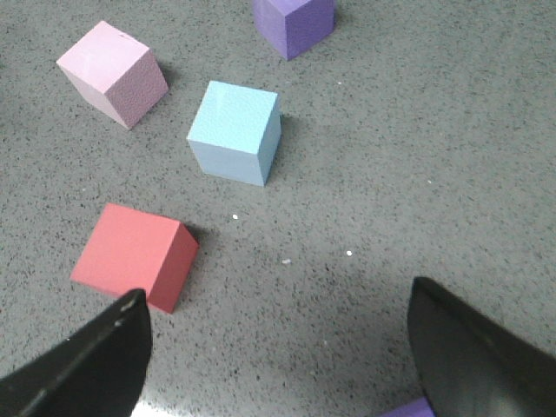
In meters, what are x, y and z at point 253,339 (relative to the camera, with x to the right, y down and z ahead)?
(-0.017, 0.111, 0.337)

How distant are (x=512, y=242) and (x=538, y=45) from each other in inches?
8.53

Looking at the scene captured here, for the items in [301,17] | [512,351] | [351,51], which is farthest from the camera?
[351,51]

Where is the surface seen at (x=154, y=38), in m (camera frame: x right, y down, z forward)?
(-0.131, -0.173, 0.467)

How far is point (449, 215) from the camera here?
0.368 m

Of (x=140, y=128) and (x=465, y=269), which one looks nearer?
(x=465, y=269)

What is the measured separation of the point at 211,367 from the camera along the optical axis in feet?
1.088

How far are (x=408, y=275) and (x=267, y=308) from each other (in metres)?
0.118

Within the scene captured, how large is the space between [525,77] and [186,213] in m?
0.350

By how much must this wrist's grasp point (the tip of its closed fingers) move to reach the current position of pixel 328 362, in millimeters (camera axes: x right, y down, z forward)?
(38, 93, 211)

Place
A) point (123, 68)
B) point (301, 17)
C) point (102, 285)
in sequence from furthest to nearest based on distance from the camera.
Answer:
point (301, 17) > point (123, 68) > point (102, 285)

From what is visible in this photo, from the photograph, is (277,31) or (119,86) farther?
(277,31)

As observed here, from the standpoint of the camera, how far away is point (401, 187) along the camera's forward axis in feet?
1.251

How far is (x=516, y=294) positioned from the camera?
1.112ft

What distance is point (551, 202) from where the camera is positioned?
36.7 centimetres

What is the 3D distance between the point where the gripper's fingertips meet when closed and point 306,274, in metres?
0.242

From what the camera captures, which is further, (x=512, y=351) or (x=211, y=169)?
(x=211, y=169)

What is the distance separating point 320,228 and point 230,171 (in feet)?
0.306

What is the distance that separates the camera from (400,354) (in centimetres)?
32.6

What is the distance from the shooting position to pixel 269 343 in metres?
0.336

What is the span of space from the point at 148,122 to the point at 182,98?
4.2 cm

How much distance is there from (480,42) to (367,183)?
0.201 metres

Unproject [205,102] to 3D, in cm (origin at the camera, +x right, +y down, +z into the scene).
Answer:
(-5.8, -7.9, 35.4)

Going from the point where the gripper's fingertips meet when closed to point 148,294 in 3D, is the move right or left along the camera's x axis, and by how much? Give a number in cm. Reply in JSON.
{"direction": "left", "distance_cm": 9.1}

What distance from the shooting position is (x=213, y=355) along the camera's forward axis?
0.335m

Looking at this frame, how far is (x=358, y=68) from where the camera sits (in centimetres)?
43.6

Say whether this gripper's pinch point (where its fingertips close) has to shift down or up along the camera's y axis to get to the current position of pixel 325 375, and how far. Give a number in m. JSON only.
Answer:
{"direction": "down", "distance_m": 0.101}
